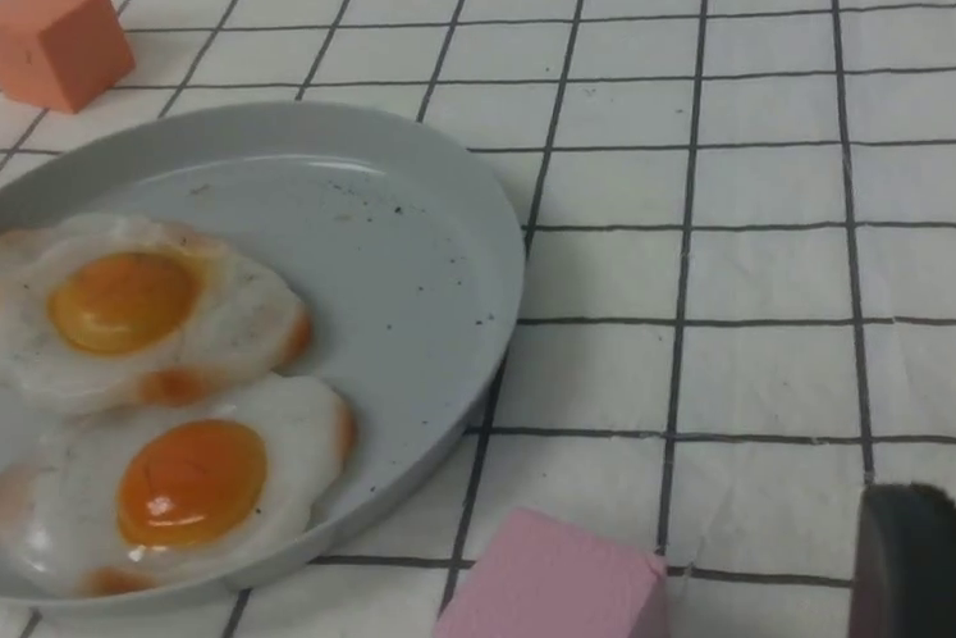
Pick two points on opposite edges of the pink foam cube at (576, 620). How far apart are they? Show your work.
True size ≈ 4.5 cm
Endpoints: (439, 620), (667, 620)
Size in the image = 667 − 439 = 228 px
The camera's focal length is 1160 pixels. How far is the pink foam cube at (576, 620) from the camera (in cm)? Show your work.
Depth = focal length × true size ÷ size in the image = 1160 × 4.5 ÷ 228 = 22.9 cm
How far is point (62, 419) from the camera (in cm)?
30.9
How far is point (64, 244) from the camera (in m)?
0.343
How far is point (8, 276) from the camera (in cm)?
33.2
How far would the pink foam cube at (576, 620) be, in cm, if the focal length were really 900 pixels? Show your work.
Depth = focal length × true size ÷ size in the image = 900 × 4.5 ÷ 228 = 17.8 cm
